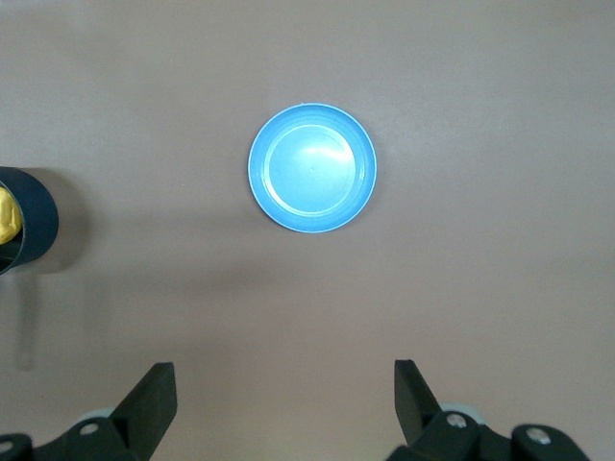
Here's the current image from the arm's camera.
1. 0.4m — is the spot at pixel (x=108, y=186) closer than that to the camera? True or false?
False
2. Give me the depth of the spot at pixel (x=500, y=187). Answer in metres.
That's 0.600m.
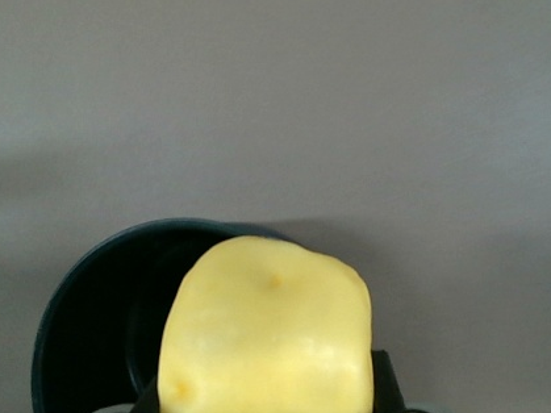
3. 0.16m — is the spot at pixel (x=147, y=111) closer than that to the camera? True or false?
False
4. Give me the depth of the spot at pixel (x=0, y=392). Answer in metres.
That's 0.386m.
